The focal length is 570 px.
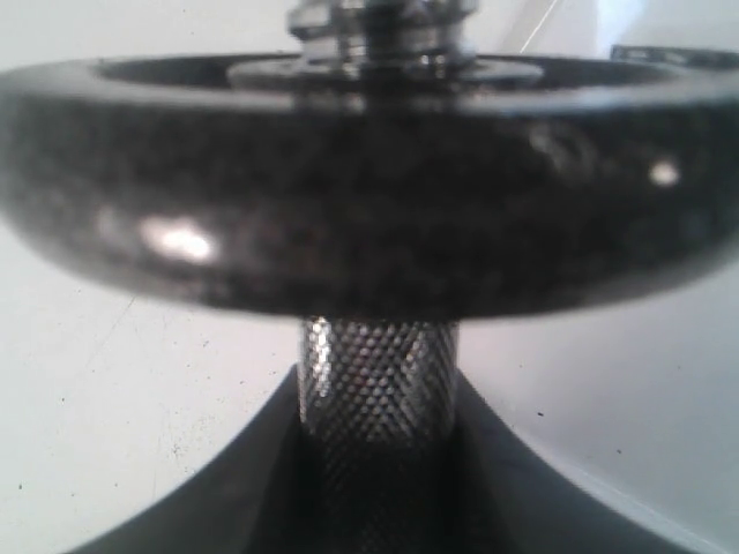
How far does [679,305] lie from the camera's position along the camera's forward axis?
210mm

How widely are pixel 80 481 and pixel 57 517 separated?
18mm

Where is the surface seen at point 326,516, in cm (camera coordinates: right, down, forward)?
(-0.6, 4.0, 8.6)

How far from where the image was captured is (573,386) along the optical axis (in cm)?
21.1

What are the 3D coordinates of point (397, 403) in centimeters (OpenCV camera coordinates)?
(0.4, 2.2, 8.1)

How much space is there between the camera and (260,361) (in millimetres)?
262

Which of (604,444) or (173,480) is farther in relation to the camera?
(173,480)

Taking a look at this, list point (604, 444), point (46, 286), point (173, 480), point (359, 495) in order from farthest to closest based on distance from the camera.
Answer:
point (46, 286)
point (173, 480)
point (604, 444)
point (359, 495)

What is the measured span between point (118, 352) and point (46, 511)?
0.077m

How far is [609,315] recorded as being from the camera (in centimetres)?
21.7

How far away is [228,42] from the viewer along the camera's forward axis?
372 millimetres

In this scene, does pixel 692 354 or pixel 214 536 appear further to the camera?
pixel 692 354

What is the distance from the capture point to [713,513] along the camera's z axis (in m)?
0.180

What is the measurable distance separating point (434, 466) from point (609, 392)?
144 millimetres

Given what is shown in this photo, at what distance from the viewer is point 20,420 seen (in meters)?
0.295

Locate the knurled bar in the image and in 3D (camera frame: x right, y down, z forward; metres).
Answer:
[378, 382], at (0.002, 0.019, 0.080)

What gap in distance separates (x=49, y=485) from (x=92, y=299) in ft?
0.310

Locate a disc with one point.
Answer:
(370, 209)

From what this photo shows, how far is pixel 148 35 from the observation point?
0.404 m
